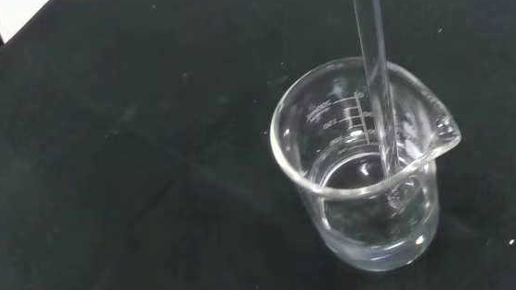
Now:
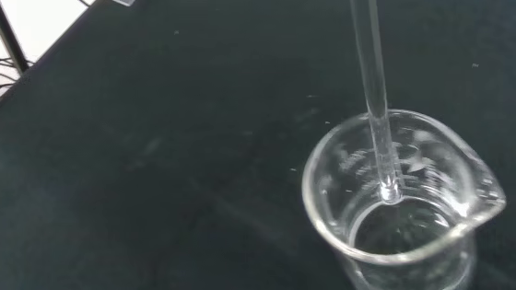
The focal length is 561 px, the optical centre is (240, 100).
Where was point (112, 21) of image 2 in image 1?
out of view
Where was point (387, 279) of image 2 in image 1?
[351, 218]
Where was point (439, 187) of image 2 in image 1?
[402, 139]
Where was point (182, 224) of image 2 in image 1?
[157, 188]
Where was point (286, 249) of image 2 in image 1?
[257, 208]
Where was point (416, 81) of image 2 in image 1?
[386, 48]
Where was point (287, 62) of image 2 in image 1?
[262, 32]
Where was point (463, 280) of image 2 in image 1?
[427, 227]
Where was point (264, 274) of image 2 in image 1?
[236, 233]
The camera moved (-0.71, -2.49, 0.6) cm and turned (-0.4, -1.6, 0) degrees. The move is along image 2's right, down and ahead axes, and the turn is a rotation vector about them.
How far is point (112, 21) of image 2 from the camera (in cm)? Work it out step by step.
In image 1: out of view, so can't triangulate
Estimated depth ≈ 49.4 cm
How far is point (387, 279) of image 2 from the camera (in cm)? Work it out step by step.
In image 1: (351, 218)
Lens distortion: small
Corrected for the turn = (351, 218) rotated by (0.4, 1.6, 0) degrees = (367, 215)
Disparity in y = 215 − 279 = -64 px
Pixels from centre = 215 − 100 = 115 px
Depth = (focal length × move down − pixels from centre × move ahead) / disparity = (561 × (-2.49) − 115 × 0.6) / (-64) = (-1396.89 − 69) / (-64) = -1465.89 / (-64) = 22.9 cm
